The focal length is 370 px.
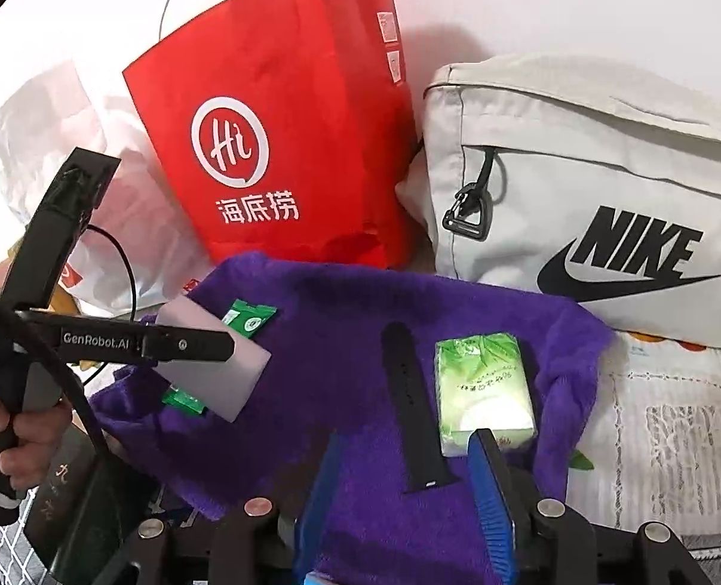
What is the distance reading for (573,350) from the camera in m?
0.192

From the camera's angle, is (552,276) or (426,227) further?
(426,227)

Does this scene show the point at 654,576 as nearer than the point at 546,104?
Yes

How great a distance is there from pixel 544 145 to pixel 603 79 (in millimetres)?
83

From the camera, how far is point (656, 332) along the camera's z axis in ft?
0.694

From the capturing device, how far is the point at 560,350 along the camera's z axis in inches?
7.82

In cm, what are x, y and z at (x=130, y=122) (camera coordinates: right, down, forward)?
(-35.0, -26.6, 43.3)

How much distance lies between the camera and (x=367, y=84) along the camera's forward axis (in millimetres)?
237

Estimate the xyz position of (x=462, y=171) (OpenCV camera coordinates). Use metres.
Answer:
(0.070, -0.088, 0.246)

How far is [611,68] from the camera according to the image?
19.5 centimetres

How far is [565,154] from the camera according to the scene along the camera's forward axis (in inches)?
7.72

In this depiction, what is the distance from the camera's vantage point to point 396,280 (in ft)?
0.936

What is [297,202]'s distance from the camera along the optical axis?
0.958 ft

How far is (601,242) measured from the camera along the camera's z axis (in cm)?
19.8

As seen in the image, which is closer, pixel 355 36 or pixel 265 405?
pixel 355 36

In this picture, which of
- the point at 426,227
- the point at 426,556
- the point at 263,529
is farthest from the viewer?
the point at 426,227

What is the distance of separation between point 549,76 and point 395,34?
0.136m

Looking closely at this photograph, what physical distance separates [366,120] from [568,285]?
18.2 centimetres

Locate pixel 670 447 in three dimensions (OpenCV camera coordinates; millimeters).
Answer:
(197, 93, 156)

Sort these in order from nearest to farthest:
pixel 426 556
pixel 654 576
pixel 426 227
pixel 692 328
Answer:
pixel 654 576, pixel 426 556, pixel 692 328, pixel 426 227

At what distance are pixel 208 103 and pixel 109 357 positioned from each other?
0.702ft

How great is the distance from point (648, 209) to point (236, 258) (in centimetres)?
35.8

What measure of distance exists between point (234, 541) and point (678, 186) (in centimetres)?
28.5
